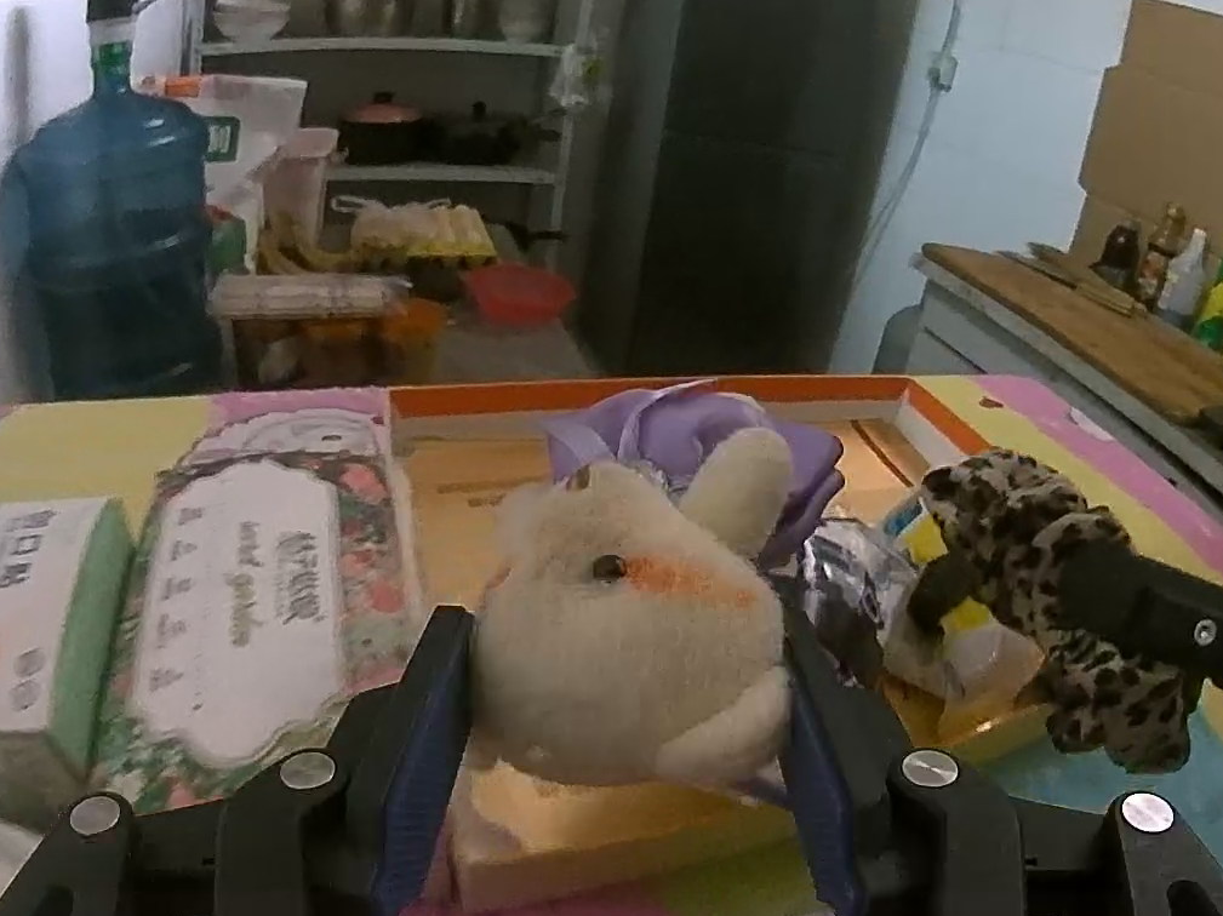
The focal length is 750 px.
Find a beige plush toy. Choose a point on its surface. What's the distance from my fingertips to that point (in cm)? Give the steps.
Where the fingertips would meet: at (625, 628), depth ≈ 13.1 cm
Beige plush toy: at (629, 622), depth ≈ 9.8 cm
Ahead = object depth - fingertip depth = 9.8 - 13.1 = -3.3 cm
Right of the fingertips ≈ 0.1 cm
Down from the fingertips ≈ -1.0 cm
Distance = √(ahead² + right² + down²) = √((-3.3)² + 0.1² + (-1.0)²) = 3.4 cm
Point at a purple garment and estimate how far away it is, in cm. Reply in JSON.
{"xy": [663, 430], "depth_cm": 14.3}
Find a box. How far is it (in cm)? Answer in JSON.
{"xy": [4, 639], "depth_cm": 13.1}
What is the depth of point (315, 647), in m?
0.166
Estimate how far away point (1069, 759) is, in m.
0.230
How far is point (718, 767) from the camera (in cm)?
9.2
